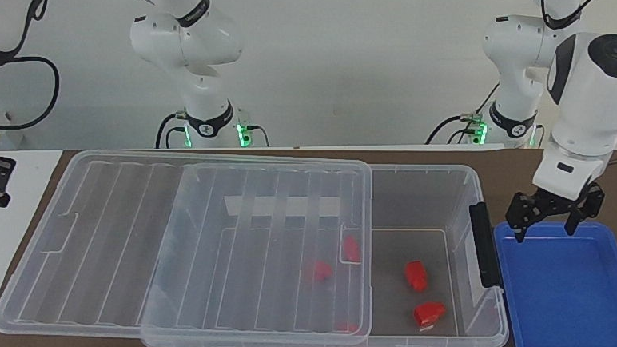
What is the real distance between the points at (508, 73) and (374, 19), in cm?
63.2
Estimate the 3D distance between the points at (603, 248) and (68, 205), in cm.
107.6
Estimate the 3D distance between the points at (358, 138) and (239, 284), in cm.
134.2
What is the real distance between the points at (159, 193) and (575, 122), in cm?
71.2
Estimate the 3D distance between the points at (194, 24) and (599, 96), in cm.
84.2
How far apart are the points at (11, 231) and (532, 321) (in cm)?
112.8
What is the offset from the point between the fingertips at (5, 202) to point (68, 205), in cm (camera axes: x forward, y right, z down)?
11.0, 3.4, -0.4
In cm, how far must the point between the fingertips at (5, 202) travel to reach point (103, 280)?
19.3
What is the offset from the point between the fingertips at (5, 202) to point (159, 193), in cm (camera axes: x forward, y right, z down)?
13.2, 19.1, -2.9
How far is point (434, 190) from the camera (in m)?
1.17
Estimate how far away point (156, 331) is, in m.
0.75
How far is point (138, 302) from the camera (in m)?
0.78
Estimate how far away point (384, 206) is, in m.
1.14
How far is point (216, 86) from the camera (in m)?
1.21
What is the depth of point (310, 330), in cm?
76.6
